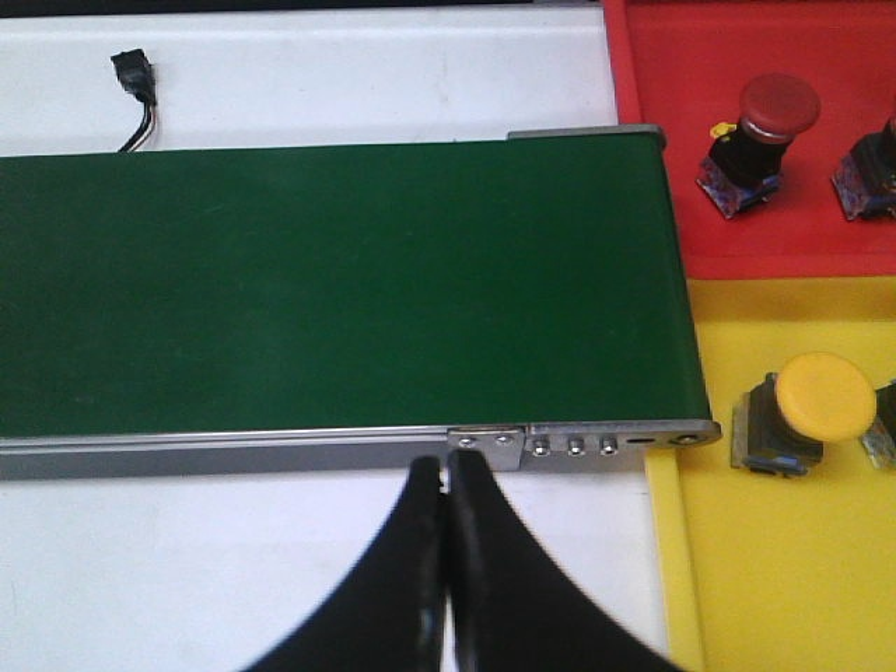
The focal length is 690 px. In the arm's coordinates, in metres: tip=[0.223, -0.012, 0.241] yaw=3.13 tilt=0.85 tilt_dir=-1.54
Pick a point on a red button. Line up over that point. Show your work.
Red button: at (781, 105)
Where the gripper would land: (487, 622)
Offset right in the image ≈ 0.155 m
Offset up in the image ≈ 0.225 m
Image right, in the arm's axes = (cos(yaw), sin(yaw)) = (cos(3.13), sin(3.13)) = (-1.000, 0.012)
Image up, in the arm's axes = (-sin(yaw), cos(yaw)) = (-0.012, -1.000)
Move = offset right × image right + offset up × image up = 0.155 × (-1.000, 0.012) + 0.225 × (-0.012, -1.000) = (-0.158, -0.223) m
Goal = tip + move = (0.223, -0.012) + (-0.158, -0.223) = (0.065, -0.235) m
Length of the move = √((-0.158)² + (-0.223)²) = 0.273 m
Lined up before moving (within 0.02 m)? 0.273 ≥ 0.02, so no
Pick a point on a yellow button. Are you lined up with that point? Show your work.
Yellow button: at (826, 398)
Where the gripper would land: (487, 622)
Offset right in the image ≈ 0.141 m
Offset up in the image ≈ 0.075 m
Image right, in the arm's axes = (cos(yaw), sin(yaw)) = (cos(3.13), sin(3.13)) = (-1.000, 0.012)
Image up, in the arm's axes = (-sin(yaw), cos(yaw)) = (-0.012, -1.000)
Move = offset right × image right + offset up × image up = 0.141 × (-1.000, 0.012) + 0.075 × (-0.012, -1.000) = (-0.142, -0.073) m
Goal = tip + move = (0.223, -0.012) + (-0.142, -0.073) = (0.081, -0.085) m
Length of the move = √((-0.142)² + (-0.073)²) = 0.160 m
Lined up (within 0.02 m)? 0.160 ≥ 0.02, so no
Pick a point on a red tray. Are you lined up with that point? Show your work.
Red tray: at (682, 56)
Where the gripper would land: (487, 622)
Offset right in the image ≈ 0.142 m
Offset up in the image ≈ 0.339 m
Image right, in the arm's axes = (cos(yaw), sin(yaw)) = (cos(3.13), sin(3.13)) = (-1.000, 0.012)
Image up, in the arm's axes = (-sin(yaw), cos(yaw)) = (-0.012, -1.000)
Move = offset right × image right + offset up × image up = 0.142 × (-1.000, 0.012) + 0.339 × (-0.012, -1.000) = (-0.146, -0.337) m
Goal = tip + move = (0.223, -0.012) + (-0.146, -0.337) = (0.077, -0.349) m
Length of the move = √((-0.146)² + (-0.337)²) = 0.367 m
Lined up (within 0.02 m)? 0.367 ≥ 0.02, so no
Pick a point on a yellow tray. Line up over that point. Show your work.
Yellow tray: at (779, 566)
Where the gripper would land: (487, 622)
Offset right in the image ≈ 0.136 m
Offset up in the image ≈ 0.022 m
Image right, in the arm's axes = (cos(yaw), sin(yaw)) = (cos(3.13), sin(3.13)) = (-1.000, 0.012)
Image up, in the arm's axes = (-sin(yaw), cos(yaw)) = (-0.012, -1.000)
Move = offset right × image right + offset up × image up = 0.136 × (-1.000, 0.012) + 0.022 × (-0.012, -1.000) = (-0.136, -0.020) m
Goal = tip + move = (0.223, -0.012) + (-0.136, -0.020) = (0.087, -0.032) m
Length of the move = √((-0.136)² + (-0.020)²) = 0.137 m
Lined up before moving (within 0.02 m)? 0.137 ≥ 0.02, so no
